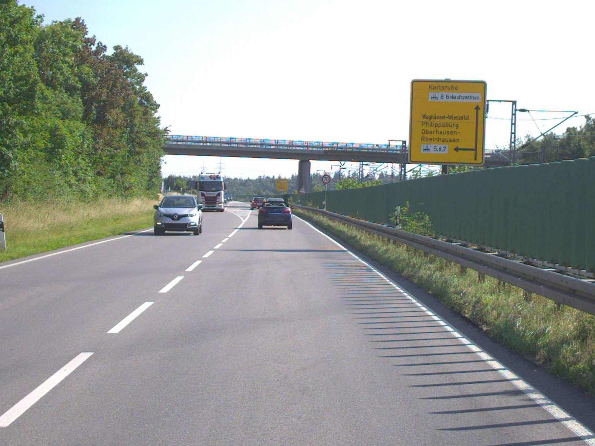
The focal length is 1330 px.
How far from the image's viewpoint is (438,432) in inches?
341

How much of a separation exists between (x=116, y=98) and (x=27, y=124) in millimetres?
26700

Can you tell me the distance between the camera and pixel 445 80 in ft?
131

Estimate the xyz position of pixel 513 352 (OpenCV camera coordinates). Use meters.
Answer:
(2.14, 1.27, 13.15)

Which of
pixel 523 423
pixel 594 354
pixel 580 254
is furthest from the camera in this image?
pixel 580 254

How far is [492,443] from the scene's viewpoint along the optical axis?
8.32 metres

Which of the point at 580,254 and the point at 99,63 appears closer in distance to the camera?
the point at 580,254

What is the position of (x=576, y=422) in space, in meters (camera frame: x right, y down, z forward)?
(1.93, 1.37, 9.19)

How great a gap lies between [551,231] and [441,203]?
12.1 m

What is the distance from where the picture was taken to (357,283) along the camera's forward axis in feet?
76.0

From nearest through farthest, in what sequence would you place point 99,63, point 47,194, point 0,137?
point 0,137, point 47,194, point 99,63

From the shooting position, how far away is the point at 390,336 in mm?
14601

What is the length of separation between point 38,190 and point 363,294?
35279mm

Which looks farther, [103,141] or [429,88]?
[103,141]

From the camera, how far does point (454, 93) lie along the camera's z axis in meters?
39.7

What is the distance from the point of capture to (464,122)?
39.7 m

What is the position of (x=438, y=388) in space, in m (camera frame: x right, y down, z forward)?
(1.13, 1.32, 10.72)

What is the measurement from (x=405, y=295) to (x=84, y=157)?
4522 centimetres

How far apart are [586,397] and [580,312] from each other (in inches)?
209

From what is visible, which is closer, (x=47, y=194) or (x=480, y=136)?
(x=480, y=136)

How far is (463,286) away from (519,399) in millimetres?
11054

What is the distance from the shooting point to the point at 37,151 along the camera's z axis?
54465 mm

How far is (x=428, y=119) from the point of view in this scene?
39.9 m
